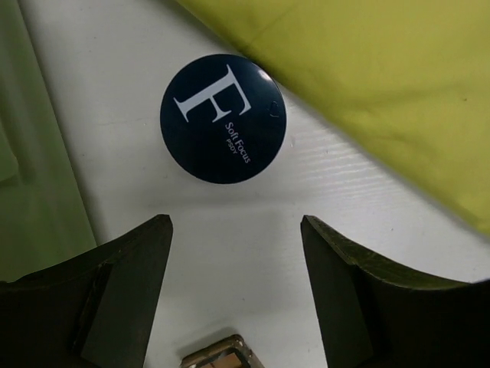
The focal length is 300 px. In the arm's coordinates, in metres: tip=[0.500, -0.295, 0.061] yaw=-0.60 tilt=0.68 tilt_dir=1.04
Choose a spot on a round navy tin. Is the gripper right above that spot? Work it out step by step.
Round navy tin: pixel (223, 119)
Going straight down, the gripper lands at: (241, 202)
Error right in the picture ≈ -0.006 m
Error up in the picture ≈ 0.049 m
Picture right, in the arm's axes = (cos(yaw), sin(yaw)) = (cos(-0.60), sin(-0.60)) = (0.825, -0.565)
Picture up, in the arm's axes = (-sin(yaw), cos(yaw)) = (0.565, 0.825)
Move = error right × picture right + error up × picture up = -0.006 × (0.825, -0.565) + 0.049 × (0.565, 0.825) = (0.023, 0.044) m
New position = tip + move = (0.500, -0.295) + (0.023, 0.044) = (0.523, -0.251) m
Distance to move = √(0.023² + 0.044²) = 0.050 m
Lined up (within 0.02 m)? 0.050 ≥ 0.02, so no
